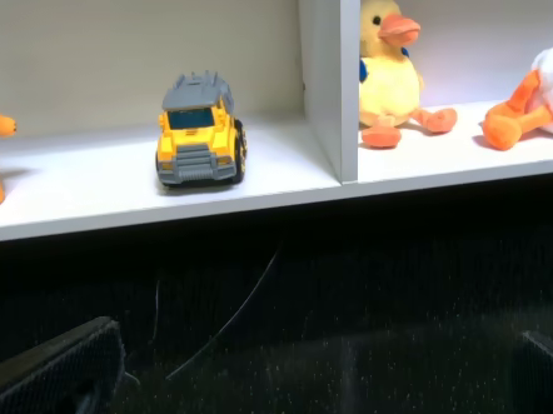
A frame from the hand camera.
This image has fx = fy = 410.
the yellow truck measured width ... 6.5 cm
